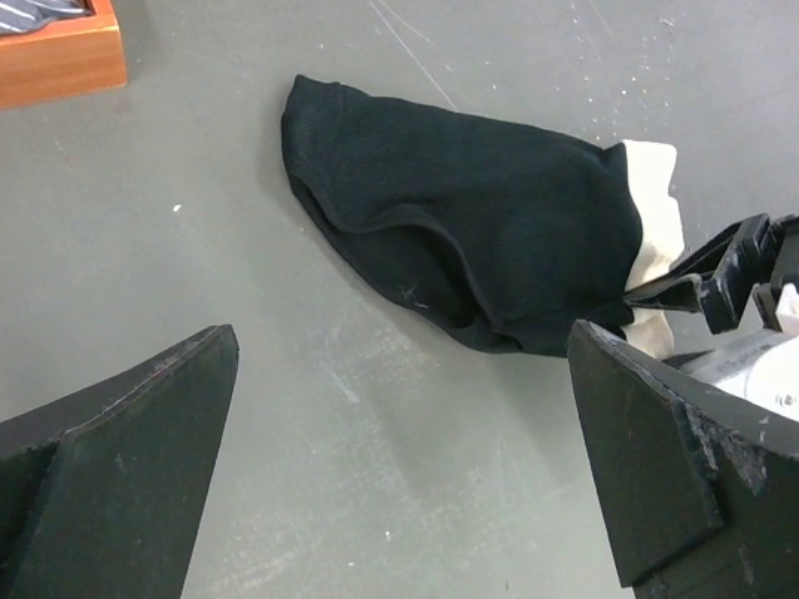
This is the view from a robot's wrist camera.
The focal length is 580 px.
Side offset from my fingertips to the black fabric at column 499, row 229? Right: 5.4 cm
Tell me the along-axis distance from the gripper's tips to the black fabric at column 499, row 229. About 13.9 cm
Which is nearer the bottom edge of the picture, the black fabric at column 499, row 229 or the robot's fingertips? The robot's fingertips
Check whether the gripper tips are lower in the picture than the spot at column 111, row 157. Yes
